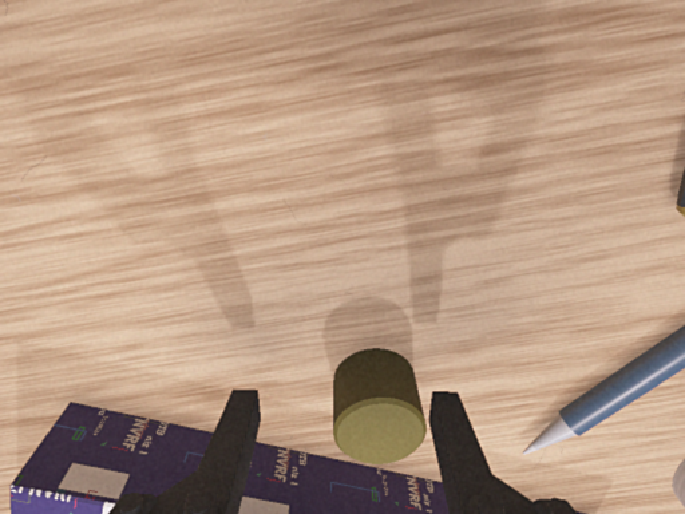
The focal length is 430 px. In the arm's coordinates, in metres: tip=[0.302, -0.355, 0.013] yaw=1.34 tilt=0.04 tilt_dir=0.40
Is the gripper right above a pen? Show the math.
Pen: at (616, 391)
Going straight down, the gripper lands at: (343, 355)
Error right in the picture ≈ 0.095 m
Error up in the picture ≈ -0.010 m
Picture right, in the arm's axes = (cos(yaw), sin(yaw)) = (cos(1.34), sin(1.34)) = (0.229, 0.973)
Picture up, in the arm's axes = (-sin(yaw), cos(yaw)) = (-0.973, 0.229)
Move = error right * picture right + error up * picture up = 0.095 * (0.229, 0.973) + (-0.010) * (-0.973, 0.229) = (0.031, 0.090) m
New position = tip + move = (0.302, -0.355) + (0.031, 0.090) = (0.333, -0.265) m
Distance to move = sqrt(0.031^2 + 0.090^2) = 0.095 m
Lined up (within 0.02 m)? 0.095 >= 0.02, so no
